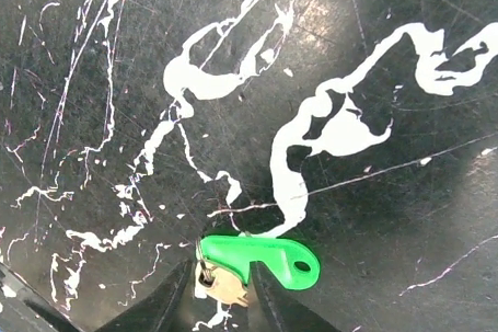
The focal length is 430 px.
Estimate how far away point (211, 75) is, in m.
0.128
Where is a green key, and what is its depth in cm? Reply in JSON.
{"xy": [291, 261], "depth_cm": 15.1}
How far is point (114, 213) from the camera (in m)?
0.183
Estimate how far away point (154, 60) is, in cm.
13.4
